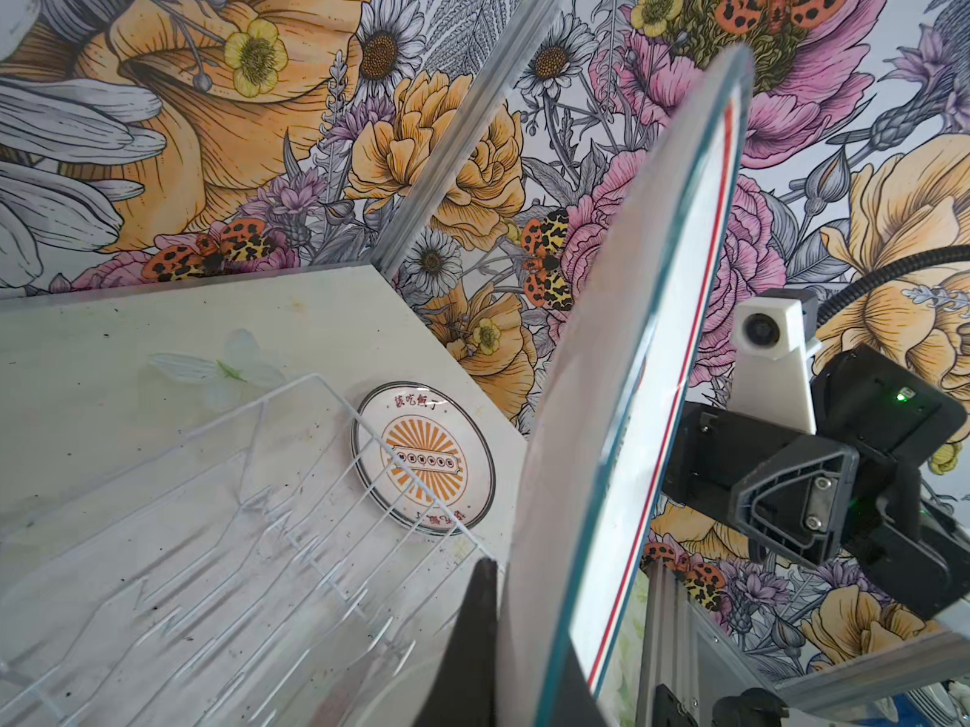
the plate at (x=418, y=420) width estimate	8 inches
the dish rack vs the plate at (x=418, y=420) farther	the plate
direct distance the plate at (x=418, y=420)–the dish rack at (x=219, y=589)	10 inches
